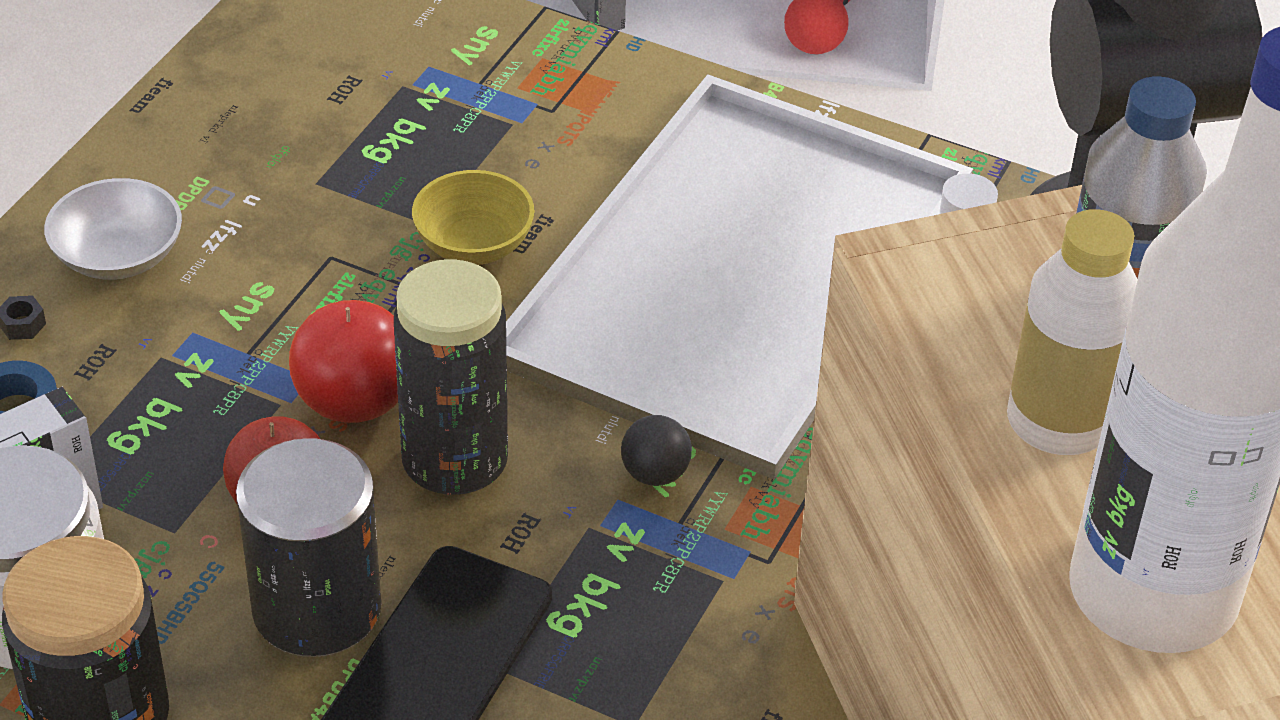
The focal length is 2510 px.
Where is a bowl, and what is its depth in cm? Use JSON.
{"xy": [113, 227], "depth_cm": 166.4}
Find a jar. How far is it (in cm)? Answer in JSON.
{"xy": [451, 376], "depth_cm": 143.3}
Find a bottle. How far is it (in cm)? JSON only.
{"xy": [1073, 336], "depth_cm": 111.3}
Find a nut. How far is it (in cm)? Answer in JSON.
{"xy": [19, 310], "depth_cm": 160.5}
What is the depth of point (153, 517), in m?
1.495
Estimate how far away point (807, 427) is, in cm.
155.7
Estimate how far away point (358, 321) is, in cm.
151.6
